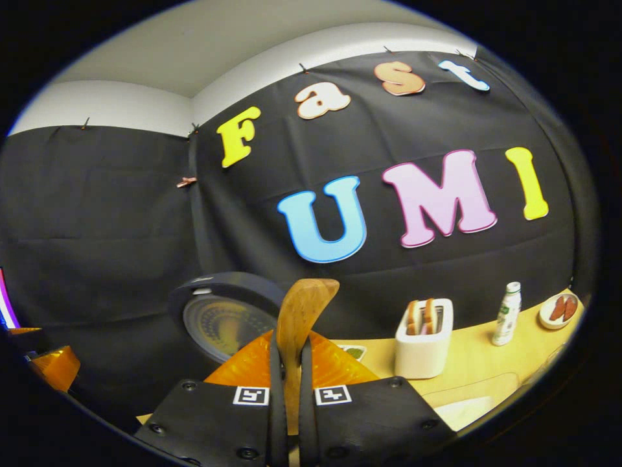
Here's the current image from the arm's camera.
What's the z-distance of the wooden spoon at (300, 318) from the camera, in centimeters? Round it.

10 cm

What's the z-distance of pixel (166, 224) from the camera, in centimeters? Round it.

78 cm

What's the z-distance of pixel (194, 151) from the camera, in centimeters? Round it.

99 cm

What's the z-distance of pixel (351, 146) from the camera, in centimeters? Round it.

72 cm

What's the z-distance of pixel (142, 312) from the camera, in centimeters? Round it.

68 cm

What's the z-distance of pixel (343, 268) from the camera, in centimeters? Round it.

73 cm

